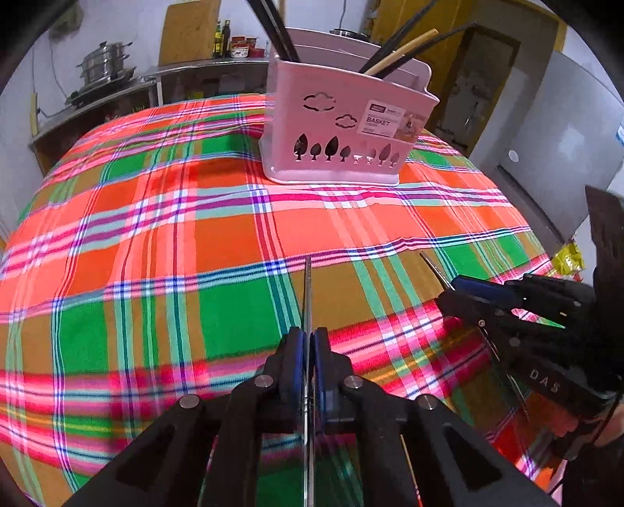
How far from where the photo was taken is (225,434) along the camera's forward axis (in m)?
0.054

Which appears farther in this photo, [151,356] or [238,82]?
[238,82]

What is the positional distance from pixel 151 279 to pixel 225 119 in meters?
0.255

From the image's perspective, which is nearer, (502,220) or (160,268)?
(160,268)

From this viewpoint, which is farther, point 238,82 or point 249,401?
point 238,82

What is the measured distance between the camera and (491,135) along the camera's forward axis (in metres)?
1.801

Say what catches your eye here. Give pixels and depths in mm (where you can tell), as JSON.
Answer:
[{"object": "plaid tablecloth", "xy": [155, 233], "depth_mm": 144}, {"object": "thin metal chopstick", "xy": [307, 288]}, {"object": "pink utensil basket", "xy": [343, 129], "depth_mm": 172}]

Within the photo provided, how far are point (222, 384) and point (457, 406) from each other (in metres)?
0.141

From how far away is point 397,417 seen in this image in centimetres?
6.6

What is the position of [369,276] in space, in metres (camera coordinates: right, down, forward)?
(0.040, 0.003, 0.158)

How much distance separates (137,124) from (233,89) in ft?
3.797

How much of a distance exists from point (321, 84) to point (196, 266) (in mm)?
153

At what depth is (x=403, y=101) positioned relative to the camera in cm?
15.1

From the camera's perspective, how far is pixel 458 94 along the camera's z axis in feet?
7.247

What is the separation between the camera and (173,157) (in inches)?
7.71

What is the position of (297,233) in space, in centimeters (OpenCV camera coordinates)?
(-0.8, -2.8, 16.7)

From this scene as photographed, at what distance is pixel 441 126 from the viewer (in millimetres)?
2611

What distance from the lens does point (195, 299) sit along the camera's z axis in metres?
0.127
